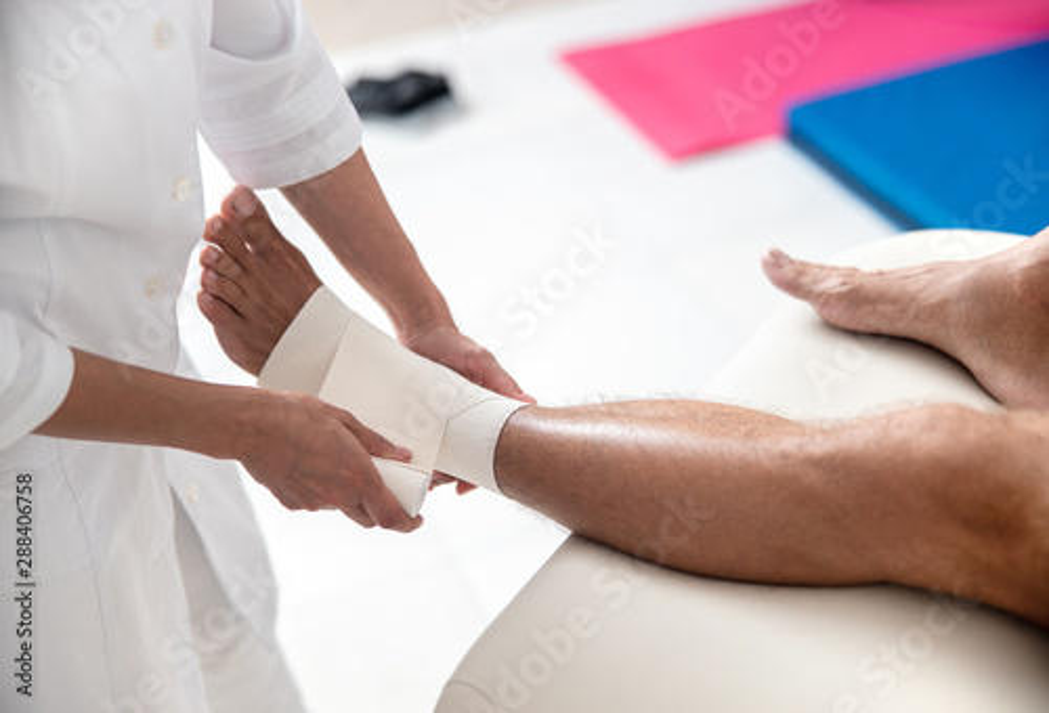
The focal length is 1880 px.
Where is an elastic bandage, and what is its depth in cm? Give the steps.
Position in the image: (391, 397)
Edges: (288, 328), (500, 491)
Size in the image = sqrt((500 - 288)^2 + (491 - 328)^2) = 267 px
Physical size ≈ 18.5 cm
Depth = focal length * physical size / size in the image = 1880 * 18.5 / 267 = 130.3 cm
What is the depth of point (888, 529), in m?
1.14
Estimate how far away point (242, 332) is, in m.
1.32
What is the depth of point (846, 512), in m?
1.15
